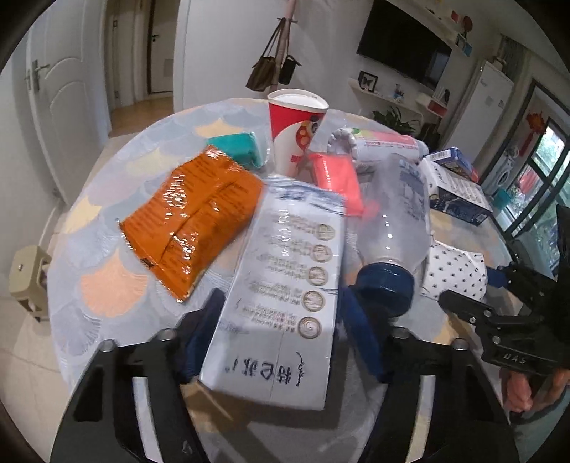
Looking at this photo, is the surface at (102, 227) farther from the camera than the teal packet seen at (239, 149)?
no
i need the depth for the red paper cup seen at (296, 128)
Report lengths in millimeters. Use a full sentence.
The distance from the camera to the red paper cup seen at (296, 128) is 155 mm.
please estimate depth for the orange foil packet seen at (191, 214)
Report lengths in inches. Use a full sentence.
The orange foil packet seen at (191, 214) appears at a camera distance of 5.5 in.
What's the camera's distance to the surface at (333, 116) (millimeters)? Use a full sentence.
From where the picture was taken, the surface at (333, 116) is about 328 mm away.
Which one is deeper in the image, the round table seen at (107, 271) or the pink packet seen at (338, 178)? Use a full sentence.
Comparing the pink packet seen at (338, 178) with the round table seen at (107, 271), the object at greater depth is the pink packet.
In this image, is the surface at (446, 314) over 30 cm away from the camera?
no
